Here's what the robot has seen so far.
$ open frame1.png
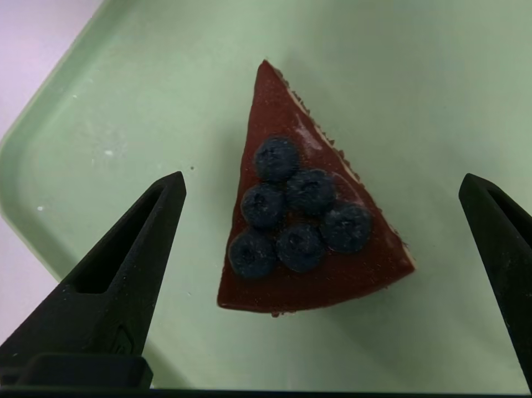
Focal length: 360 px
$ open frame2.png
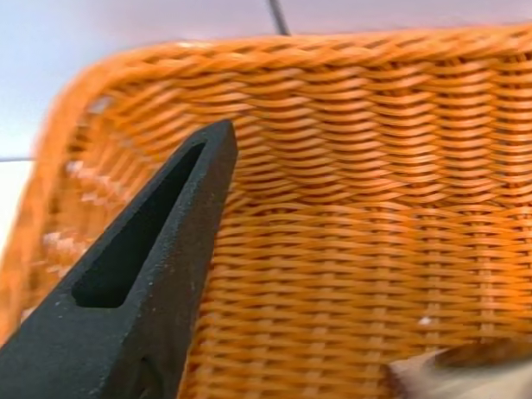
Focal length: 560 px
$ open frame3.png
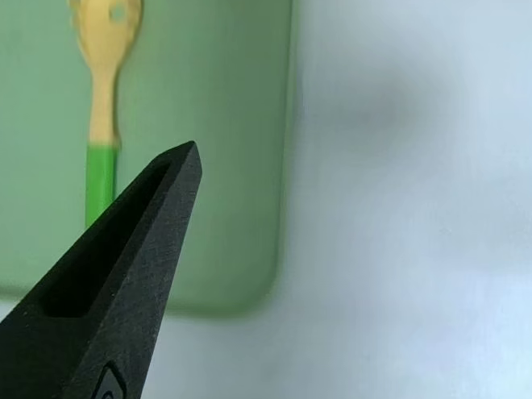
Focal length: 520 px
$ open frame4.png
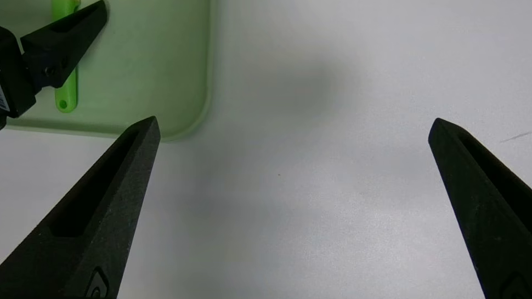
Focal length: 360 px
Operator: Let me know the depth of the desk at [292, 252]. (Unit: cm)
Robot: 25.0 centimeters
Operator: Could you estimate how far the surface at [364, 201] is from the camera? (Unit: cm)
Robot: 24.1 centimeters
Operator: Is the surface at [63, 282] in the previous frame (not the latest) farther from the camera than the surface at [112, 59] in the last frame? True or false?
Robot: false
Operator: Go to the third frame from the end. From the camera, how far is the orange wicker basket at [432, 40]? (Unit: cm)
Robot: 19.7 centimeters
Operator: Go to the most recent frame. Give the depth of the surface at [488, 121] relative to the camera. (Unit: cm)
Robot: 22.6 centimeters
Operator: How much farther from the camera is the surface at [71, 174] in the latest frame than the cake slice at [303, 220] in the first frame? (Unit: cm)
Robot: 14.5 centimeters
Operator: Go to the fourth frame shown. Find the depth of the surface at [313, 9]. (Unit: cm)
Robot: 23.0 centimeters
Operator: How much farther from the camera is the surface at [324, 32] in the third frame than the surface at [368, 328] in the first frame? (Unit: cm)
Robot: 13.0 centimeters
